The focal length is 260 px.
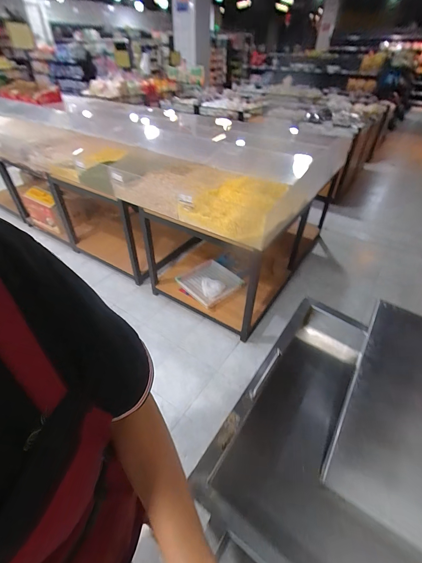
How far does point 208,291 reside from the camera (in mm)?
1852

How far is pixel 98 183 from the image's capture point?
5.378 feet

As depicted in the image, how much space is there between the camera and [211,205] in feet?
4.737

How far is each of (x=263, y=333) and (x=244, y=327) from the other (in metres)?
0.133

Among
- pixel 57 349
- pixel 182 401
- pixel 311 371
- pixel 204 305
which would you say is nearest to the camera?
pixel 57 349

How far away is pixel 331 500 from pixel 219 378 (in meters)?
1.128

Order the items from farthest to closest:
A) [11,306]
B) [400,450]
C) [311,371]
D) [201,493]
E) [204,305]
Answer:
[204,305]
[311,371]
[400,450]
[201,493]
[11,306]

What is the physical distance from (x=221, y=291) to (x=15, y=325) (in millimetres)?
1694

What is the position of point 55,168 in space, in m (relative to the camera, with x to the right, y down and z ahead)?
(-1.119, -0.813, 1.903)

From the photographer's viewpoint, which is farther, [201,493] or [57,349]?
[201,493]

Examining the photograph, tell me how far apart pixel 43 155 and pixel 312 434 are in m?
2.319

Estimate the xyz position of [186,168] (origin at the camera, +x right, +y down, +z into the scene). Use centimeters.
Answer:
(-18.6, -86.0, 200.7)

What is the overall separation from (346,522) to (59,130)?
2.954m

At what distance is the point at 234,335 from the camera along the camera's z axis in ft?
5.570

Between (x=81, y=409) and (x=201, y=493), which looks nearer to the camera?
(x=81, y=409)

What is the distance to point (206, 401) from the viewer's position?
143.2 centimetres

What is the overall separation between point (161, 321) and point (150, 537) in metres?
1.105

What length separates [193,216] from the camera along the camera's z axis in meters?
1.347

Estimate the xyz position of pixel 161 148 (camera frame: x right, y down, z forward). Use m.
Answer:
(-0.320, -0.863, 1.718)

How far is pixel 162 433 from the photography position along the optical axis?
0.332 metres

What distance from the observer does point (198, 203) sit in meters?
1.486

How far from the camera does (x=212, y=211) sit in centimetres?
145.3

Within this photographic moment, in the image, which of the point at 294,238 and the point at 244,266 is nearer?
the point at 244,266
